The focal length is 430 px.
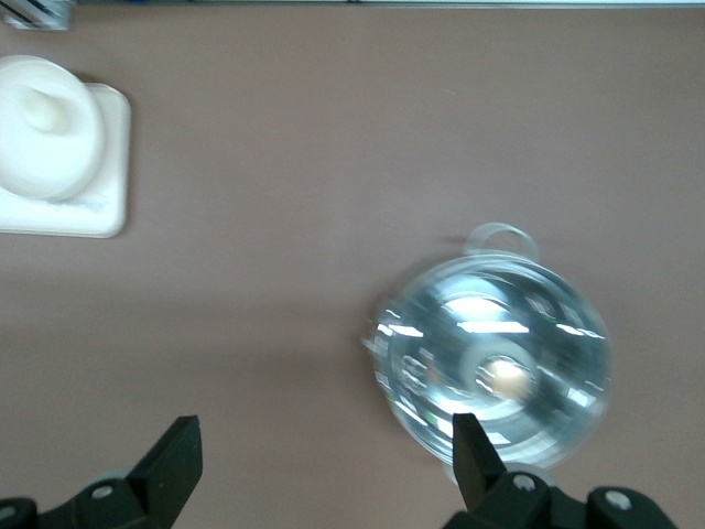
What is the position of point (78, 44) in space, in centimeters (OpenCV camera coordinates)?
(-41.1, -33.0, 62.8)

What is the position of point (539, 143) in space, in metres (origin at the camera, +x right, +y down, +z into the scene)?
(0.253, -0.169, 0.584)

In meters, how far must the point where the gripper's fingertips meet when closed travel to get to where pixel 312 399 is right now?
0.47

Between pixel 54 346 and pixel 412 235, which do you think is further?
pixel 54 346

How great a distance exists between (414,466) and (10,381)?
625 millimetres

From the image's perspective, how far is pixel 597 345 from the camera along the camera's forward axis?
468 millimetres

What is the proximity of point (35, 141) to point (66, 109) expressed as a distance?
6.8cm

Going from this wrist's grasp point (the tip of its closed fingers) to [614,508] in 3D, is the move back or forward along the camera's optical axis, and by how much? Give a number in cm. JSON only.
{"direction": "back", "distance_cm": 7.2}

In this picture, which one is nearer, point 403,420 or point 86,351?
point 403,420

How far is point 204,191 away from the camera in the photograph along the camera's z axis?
0.62 metres

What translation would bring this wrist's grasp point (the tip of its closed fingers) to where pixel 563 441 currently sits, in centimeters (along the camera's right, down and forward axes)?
(24.3, 13.6, 30.8)

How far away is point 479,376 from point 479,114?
0.36 meters

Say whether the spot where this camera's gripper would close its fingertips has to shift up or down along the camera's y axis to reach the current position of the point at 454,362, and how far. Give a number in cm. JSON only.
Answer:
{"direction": "down", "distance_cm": 6.0}

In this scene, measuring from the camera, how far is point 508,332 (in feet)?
1.83

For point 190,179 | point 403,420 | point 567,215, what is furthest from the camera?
point 190,179

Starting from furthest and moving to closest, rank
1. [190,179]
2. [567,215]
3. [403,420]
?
[190,179] → [567,215] → [403,420]

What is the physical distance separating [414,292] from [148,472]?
0.40 meters

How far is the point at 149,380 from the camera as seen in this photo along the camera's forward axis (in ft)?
2.07

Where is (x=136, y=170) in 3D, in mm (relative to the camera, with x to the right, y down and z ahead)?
(-324, -142, 626)

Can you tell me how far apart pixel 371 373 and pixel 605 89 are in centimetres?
50.6

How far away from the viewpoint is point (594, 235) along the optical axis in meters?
0.58

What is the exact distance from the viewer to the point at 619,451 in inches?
23.02

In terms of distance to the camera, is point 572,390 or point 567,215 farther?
point 567,215

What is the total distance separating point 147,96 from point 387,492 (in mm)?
675

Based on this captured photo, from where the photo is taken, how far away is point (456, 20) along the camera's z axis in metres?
0.59

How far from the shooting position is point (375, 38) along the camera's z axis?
1.959ft

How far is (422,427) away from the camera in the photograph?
0.48 meters
